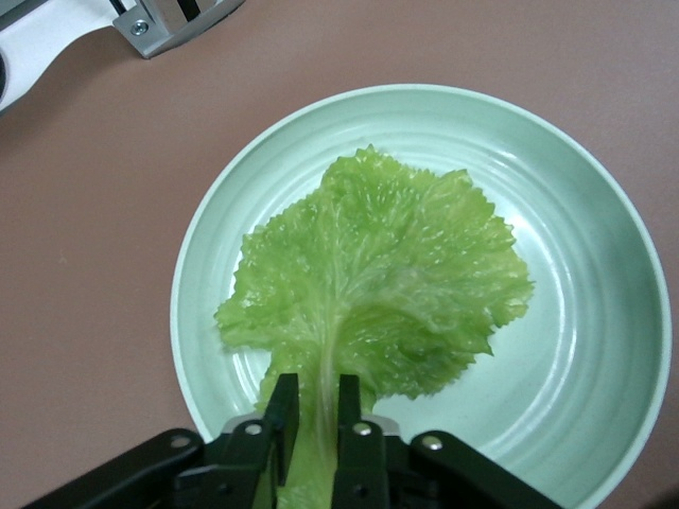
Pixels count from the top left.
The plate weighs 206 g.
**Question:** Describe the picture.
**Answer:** A black gripper is at the stem of a green lettuce leaf on a pale green plate, on a brown surface, with part of a white and metallic device at the top left.

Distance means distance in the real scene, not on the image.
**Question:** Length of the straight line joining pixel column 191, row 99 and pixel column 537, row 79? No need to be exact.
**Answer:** Roughly 198 millimeters

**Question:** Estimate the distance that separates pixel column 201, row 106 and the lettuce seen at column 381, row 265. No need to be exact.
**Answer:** Roughly 153 millimeters

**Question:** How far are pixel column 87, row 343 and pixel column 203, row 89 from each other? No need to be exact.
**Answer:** Roughly 155 millimeters

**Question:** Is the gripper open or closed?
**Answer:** The gripper is partly open, with a gap between its fingers.

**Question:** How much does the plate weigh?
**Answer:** 206 g

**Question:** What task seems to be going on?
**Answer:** The gripper seems to be picking up or placing a lettuce leaf on a plate.

